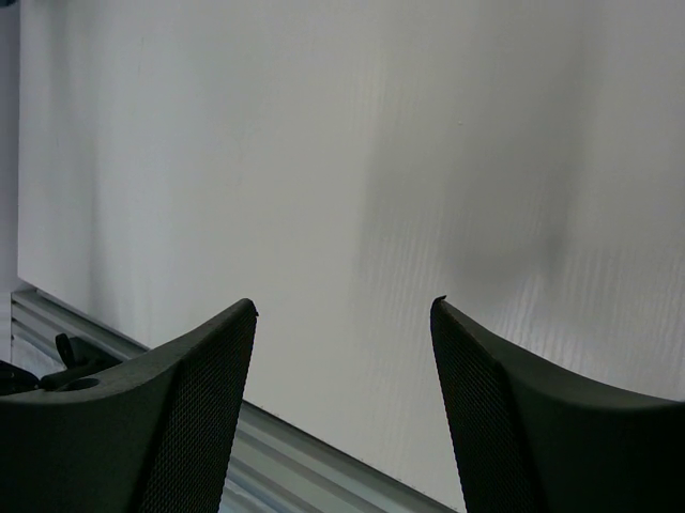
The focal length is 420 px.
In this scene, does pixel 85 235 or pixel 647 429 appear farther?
pixel 85 235

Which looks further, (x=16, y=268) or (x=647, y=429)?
(x=16, y=268)

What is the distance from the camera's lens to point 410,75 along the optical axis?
10.91 inches

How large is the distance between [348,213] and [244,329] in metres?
0.185

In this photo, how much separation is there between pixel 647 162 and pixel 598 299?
0.244ft

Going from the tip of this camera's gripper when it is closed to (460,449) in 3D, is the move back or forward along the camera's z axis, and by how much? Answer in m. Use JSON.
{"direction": "back", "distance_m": 0.035}

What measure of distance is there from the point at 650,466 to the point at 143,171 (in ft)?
1.596

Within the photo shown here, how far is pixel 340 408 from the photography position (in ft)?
1.052

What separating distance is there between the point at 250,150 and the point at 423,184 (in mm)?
163

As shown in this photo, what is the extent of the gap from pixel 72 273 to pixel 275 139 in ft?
1.261

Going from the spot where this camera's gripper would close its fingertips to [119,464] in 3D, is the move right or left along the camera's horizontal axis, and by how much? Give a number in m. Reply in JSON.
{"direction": "left", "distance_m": 0.033}

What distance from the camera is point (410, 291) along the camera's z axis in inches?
11.20

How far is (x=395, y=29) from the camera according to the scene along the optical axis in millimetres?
282

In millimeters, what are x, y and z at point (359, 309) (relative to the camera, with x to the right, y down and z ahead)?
(11, 38, 307)

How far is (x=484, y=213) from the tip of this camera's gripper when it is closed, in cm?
14.4

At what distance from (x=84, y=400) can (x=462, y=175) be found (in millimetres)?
240

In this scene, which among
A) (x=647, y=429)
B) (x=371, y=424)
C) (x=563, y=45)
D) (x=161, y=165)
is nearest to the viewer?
(x=647, y=429)

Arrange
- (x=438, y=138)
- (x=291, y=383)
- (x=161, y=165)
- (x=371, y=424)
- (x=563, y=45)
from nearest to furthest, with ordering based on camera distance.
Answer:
(x=563, y=45) → (x=438, y=138) → (x=371, y=424) → (x=291, y=383) → (x=161, y=165)

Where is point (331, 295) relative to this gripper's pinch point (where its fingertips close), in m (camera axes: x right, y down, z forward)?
(-0.008, 0.012, 0.172)

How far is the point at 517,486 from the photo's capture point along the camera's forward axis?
0.251ft

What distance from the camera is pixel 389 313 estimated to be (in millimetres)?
294

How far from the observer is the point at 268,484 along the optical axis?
14.25 inches

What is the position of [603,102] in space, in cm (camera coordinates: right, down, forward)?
(13.8, -8.3, 21.9)

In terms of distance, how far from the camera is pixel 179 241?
42.0 centimetres

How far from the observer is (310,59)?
1.054 ft

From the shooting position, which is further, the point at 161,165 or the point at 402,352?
the point at 161,165

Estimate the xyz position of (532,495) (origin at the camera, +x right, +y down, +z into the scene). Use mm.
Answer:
(33, 42, 73)
